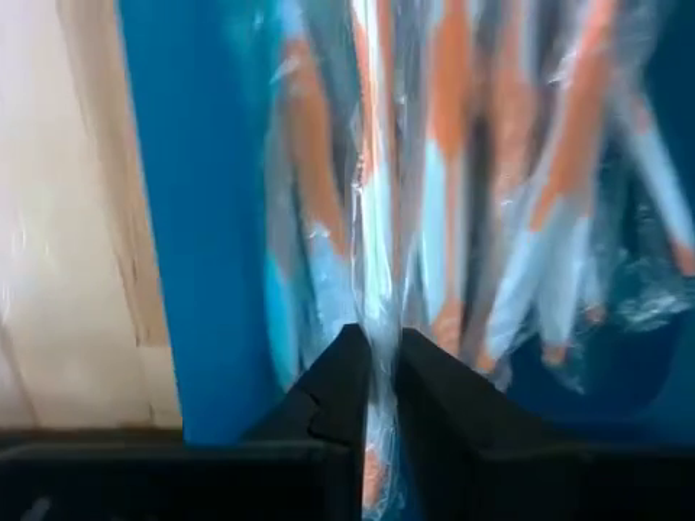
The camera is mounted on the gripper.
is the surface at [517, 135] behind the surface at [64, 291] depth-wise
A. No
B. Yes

A

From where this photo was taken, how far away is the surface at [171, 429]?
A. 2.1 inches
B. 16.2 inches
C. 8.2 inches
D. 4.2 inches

C

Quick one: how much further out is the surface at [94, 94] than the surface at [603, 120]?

0.9 inches

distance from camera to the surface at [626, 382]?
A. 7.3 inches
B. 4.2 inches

A

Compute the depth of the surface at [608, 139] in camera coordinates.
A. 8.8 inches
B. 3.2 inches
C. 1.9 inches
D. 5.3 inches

D

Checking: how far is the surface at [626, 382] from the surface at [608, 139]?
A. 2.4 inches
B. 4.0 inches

B

